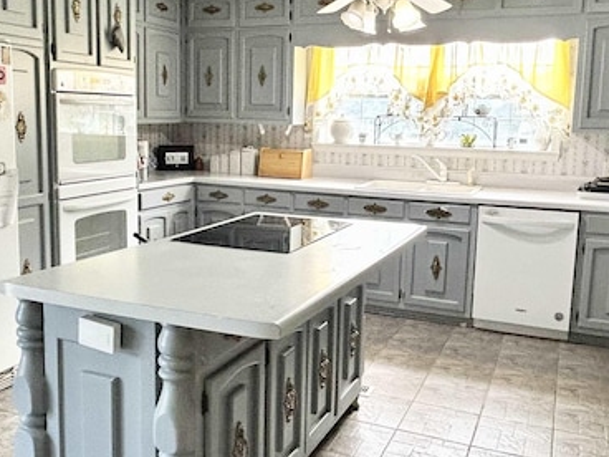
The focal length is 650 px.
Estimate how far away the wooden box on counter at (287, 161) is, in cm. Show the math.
Opposite edges: (257, 163), (311, 164)
Physical size ≈ 40.9 cm
Apparent size = √((311 - 257)² + (164 - 163)²) = 54 px
Depth = focal length × physical size / apparent size = 650 × 40.9 / 54 = 492.3 cm
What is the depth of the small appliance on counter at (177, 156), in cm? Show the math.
Opposite edges: (155, 157), (195, 157)
Physical size ≈ 32.2 cm
Apparent size = 195 - 155 = 40 px
Depth = focal length × physical size / apparent size = 650 × 32.2 / 40 = 523.3 cm
